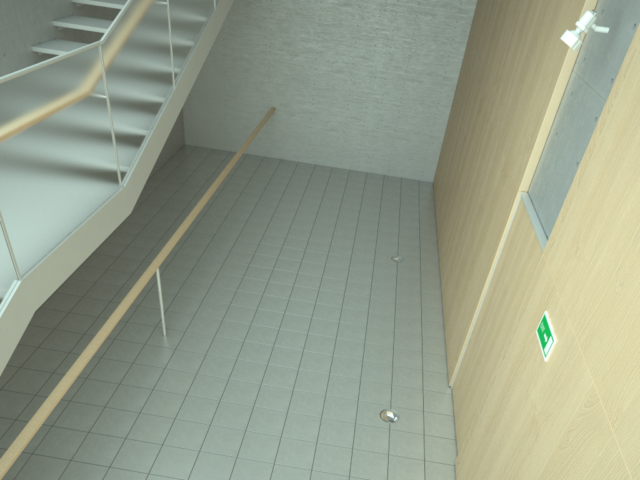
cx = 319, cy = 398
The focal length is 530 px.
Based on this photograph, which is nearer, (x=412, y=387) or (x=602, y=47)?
(x=602, y=47)

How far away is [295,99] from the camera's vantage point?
9.22m

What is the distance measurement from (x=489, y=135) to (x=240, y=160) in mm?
5485

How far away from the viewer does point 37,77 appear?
3.08 m

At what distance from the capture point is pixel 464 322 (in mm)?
5252

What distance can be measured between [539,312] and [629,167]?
98 centimetres

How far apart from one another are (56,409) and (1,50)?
3.36m

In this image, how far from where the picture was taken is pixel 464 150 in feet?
22.9

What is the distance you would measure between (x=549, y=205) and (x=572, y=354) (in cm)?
144

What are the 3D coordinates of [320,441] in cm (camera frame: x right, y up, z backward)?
(0, -38, -475)

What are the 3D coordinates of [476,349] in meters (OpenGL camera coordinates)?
(1.39, 0.44, -4.73)

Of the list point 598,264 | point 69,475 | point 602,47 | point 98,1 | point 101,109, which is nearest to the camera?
point 598,264

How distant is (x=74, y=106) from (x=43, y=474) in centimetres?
267

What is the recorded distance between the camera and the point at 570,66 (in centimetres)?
356

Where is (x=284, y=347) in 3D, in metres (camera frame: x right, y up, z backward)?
(-0.38, 0.56, -5.71)

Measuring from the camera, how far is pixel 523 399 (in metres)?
3.26

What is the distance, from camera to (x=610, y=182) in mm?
2569

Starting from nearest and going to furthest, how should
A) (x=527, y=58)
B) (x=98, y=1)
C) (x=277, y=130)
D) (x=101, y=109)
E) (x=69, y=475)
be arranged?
(x=101, y=109)
(x=69, y=475)
(x=527, y=58)
(x=98, y=1)
(x=277, y=130)

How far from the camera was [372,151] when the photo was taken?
963cm

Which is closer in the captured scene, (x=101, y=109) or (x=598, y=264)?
(x=598, y=264)

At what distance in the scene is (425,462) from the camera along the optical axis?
4.69 m

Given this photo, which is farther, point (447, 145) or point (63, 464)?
point (447, 145)

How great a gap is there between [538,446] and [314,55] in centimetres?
842
